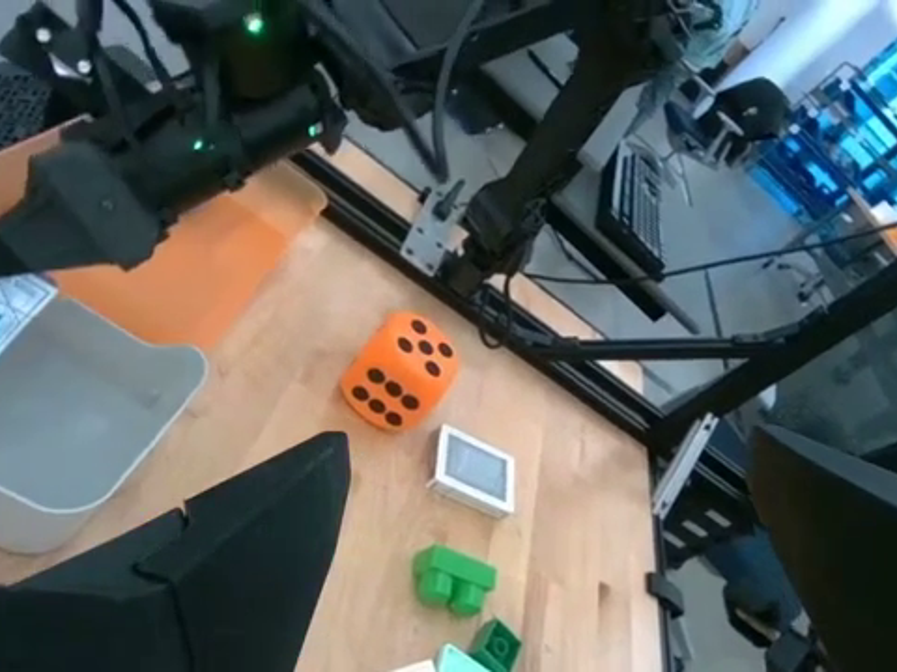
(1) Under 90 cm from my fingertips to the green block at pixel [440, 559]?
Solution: Yes
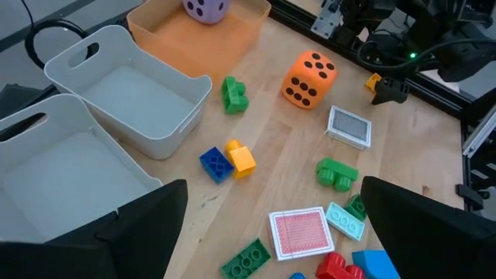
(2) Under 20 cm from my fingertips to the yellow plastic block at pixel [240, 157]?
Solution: No
